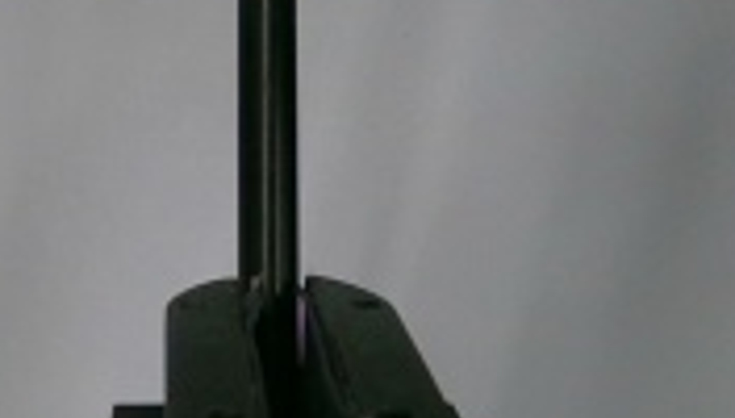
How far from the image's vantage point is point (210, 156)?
0.690ft

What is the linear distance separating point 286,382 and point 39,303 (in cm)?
12.4

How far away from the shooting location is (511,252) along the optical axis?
0.21m

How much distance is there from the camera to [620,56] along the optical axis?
0.23 m

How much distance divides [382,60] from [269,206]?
13.2cm

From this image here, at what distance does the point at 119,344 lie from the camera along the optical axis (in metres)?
0.19

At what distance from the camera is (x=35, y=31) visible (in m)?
0.21

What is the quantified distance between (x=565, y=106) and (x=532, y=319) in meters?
0.05

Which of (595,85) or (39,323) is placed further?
(595,85)

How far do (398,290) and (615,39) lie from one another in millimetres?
81

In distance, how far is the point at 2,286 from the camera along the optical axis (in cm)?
19.3

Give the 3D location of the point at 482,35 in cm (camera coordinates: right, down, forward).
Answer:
(2.5, -4.0, 22.9)

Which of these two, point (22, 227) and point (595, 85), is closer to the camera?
point (22, 227)

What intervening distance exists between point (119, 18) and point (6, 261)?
2.58 inches

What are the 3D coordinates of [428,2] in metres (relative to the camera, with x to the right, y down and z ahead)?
(0.013, -0.049, 0.230)

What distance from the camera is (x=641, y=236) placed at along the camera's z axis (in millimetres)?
219

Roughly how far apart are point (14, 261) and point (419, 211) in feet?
0.30

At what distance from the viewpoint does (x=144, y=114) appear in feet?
0.69

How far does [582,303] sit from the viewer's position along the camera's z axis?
212 millimetres

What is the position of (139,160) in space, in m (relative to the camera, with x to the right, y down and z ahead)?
(-0.053, -0.011, 0.207)
